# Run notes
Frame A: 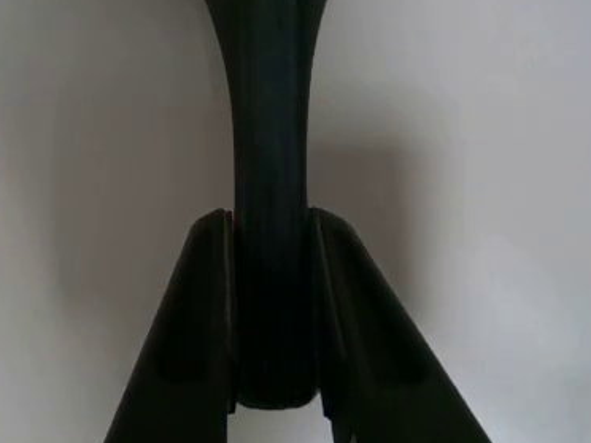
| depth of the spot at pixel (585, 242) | 171 mm |
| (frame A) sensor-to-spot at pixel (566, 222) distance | 170 mm |
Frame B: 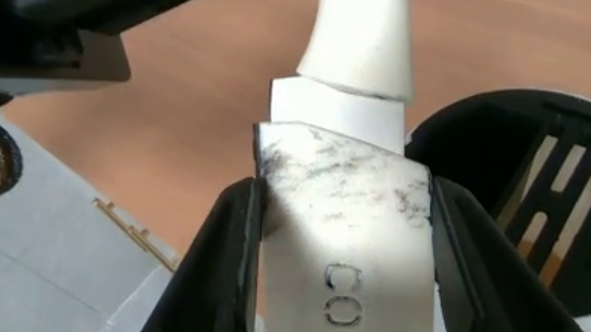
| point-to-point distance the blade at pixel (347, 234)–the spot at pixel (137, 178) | 555 mm |
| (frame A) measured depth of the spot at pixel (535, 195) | 167 mm |
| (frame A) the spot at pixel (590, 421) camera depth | 177 mm |
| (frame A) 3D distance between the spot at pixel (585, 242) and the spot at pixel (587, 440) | 65 mm |
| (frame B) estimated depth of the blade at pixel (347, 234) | 123 mm |
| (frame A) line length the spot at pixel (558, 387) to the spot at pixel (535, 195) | 63 mm |
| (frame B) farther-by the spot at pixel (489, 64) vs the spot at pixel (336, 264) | 505 mm |
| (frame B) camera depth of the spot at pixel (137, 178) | 634 mm |
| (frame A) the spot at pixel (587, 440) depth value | 177 mm |
